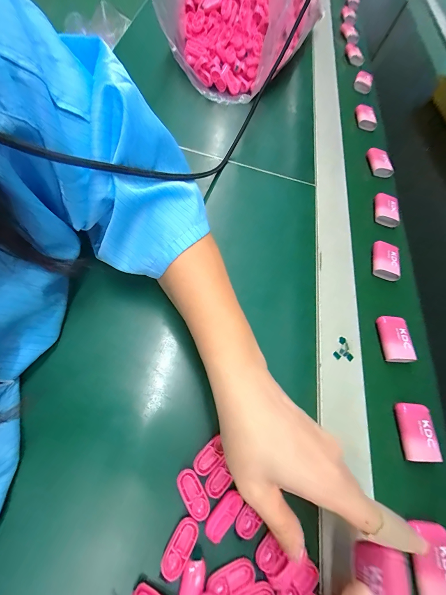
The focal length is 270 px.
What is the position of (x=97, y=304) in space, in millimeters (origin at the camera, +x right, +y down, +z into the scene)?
(-126, 7, 269)

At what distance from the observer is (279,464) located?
159mm

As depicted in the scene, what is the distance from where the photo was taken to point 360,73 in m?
0.539

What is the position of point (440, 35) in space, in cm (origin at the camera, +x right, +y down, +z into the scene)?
(69.0, -83.4, 85.3)

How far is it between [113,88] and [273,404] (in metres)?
0.235

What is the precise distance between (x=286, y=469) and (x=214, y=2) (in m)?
0.634

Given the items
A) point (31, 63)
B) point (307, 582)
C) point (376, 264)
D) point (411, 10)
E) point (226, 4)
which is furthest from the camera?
point (411, 10)

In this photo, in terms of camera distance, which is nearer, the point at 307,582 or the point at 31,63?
the point at 31,63

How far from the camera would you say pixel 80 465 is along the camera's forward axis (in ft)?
0.882

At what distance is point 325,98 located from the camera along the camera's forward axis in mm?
543

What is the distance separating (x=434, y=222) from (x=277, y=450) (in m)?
0.562

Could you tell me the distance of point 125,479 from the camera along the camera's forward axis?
27.5 cm

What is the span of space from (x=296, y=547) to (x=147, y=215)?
0.816ft

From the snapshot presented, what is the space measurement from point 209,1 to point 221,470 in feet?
2.125

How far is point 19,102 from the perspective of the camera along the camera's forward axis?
144mm

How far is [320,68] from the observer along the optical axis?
58.2 cm

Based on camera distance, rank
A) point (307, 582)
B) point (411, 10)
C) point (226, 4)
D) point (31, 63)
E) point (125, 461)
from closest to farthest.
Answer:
point (31, 63), point (307, 582), point (125, 461), point (226, 4), point (411, 10)

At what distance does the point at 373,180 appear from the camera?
0.455 metres

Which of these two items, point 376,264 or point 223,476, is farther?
point 376,264

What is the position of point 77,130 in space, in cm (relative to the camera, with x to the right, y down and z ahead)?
(-9.6, -11.0, 17.6)

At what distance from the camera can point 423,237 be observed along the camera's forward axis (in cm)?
52.8

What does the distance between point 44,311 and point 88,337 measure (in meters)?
0.073
